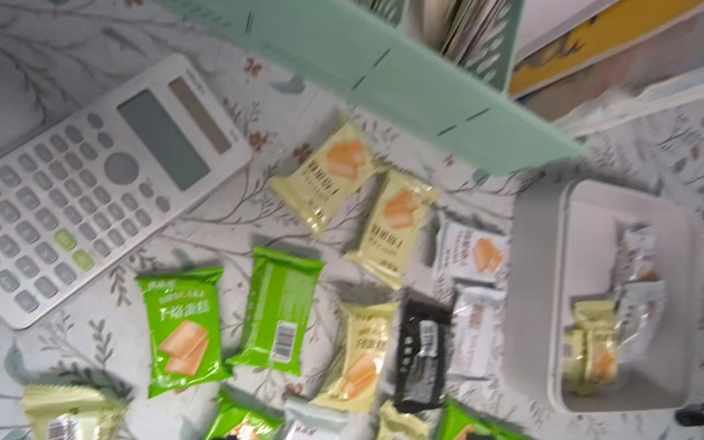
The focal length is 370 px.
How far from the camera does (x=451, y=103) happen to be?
0.264m

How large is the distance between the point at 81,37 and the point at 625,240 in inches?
19.99

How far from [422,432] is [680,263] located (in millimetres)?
324

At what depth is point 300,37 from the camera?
244mm

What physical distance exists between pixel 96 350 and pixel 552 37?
0.381 m

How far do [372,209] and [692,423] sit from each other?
482 mm

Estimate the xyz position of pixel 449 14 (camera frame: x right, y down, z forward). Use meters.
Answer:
(0.071, -0.139, 0.281)

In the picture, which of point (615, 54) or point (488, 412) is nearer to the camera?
point (615, 54)

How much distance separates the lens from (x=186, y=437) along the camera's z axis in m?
0.239

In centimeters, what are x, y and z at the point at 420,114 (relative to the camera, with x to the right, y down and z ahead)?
(5.2, -7.4, 28.9)

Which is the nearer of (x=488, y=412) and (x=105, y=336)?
(x=105, y=336)

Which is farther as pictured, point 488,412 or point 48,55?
point 488,412

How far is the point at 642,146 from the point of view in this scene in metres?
0.443

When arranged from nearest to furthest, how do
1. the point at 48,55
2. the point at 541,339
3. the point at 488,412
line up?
the point at 48,55 < the point at 541,339 < the point at 488,412

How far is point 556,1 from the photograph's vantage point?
0.887 feet

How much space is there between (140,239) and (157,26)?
13.5 cm

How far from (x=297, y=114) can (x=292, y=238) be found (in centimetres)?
8.8

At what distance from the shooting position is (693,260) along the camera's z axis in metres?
0.381

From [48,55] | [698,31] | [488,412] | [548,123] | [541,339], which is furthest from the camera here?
[488,412]

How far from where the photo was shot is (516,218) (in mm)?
355

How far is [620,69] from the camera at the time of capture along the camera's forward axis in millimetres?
237

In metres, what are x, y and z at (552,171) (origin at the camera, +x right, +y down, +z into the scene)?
(0.203, -0.045, 0.384)

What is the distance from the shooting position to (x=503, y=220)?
0.355 metres
